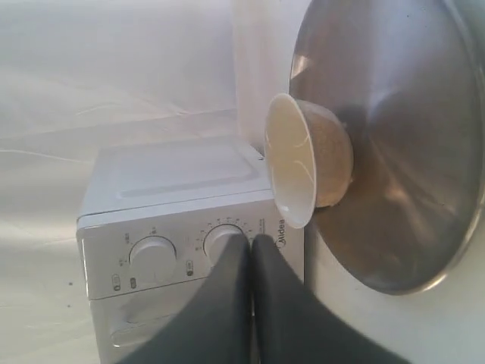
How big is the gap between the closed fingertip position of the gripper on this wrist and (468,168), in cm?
16.7

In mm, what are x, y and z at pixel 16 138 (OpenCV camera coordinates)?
(-426, -54, 714)

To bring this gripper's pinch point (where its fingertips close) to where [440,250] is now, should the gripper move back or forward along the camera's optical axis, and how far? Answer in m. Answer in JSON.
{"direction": "forward", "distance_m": 0.125}

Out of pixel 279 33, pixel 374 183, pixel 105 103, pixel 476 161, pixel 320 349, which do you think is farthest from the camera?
pixel 105 103

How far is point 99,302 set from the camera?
38.1cm

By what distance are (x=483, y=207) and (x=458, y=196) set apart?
18 mm

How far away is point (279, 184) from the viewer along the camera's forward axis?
0.41 m

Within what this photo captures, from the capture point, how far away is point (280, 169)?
0.42 m

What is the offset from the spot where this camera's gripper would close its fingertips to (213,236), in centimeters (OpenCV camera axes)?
(-2.9, 4.3, 27.9)

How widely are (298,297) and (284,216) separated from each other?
311 millimetres

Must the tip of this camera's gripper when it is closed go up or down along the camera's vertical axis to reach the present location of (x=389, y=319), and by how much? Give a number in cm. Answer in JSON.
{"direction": "down", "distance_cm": 9.4}

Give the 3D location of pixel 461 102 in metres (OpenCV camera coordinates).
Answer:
(0.127, -0.038, 0.219)

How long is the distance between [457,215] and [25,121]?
0.73 metres

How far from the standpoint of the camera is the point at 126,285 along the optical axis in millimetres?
386

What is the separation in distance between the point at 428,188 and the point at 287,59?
10.90 inches

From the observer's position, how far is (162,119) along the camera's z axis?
802mm

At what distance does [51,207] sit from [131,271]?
45.4 cm

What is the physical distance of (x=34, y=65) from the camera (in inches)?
27.61

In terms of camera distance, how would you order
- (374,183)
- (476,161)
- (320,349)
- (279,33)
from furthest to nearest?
(279,33) → (374,183) → (476,161) → (320,349)

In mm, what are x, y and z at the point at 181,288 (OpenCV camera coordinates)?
(-65, 132, 409)

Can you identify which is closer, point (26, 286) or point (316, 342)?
point (316, 342)

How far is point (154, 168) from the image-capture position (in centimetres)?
50.8

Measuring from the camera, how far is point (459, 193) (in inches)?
8.93

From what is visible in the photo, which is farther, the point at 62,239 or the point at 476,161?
the point at 62,239

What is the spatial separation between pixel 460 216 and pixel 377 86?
11.9cm

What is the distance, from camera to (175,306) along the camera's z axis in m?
0.41

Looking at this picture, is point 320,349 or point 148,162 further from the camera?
point 148,162
